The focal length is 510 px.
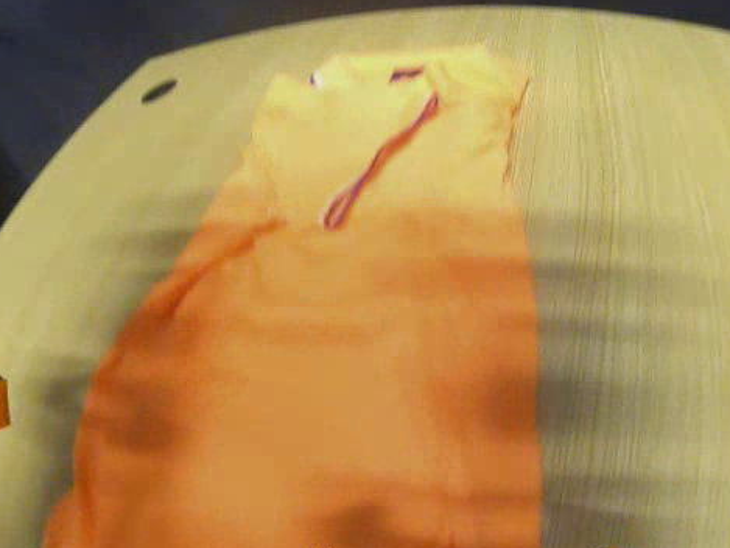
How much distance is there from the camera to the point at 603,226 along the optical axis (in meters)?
0.275

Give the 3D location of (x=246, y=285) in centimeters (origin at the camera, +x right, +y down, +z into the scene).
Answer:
(-7.1, 0.6, 29.7)

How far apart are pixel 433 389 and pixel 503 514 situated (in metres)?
0.074

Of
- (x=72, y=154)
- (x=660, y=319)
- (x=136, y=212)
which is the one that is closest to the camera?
(x=660, y=319)

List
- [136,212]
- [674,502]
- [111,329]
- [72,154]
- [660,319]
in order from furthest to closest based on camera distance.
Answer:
[72,154] > [136,212] > [111,329] > [660,319] > [674,502]

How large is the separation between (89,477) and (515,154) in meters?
0.357

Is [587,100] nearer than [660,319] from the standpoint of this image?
No

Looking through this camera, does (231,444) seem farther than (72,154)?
No

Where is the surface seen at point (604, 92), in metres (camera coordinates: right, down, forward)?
(0.193, -0.186, 0.370)

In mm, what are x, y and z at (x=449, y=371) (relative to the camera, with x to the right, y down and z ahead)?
(40, 53, 235)

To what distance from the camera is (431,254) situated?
0.280 m

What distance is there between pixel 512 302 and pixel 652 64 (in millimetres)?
346

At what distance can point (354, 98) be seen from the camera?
415 mm

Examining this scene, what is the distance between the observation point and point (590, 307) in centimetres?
24.2

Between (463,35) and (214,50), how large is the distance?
1.200ft

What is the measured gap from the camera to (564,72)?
40.4 cm

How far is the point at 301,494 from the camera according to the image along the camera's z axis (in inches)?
8.24

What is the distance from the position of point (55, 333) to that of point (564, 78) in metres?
0.488

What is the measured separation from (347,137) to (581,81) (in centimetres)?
21.3

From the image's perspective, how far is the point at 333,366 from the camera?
0.819 ft

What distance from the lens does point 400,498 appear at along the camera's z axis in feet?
0.655

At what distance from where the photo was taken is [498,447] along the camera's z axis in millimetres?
206

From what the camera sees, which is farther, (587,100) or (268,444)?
(587,100)
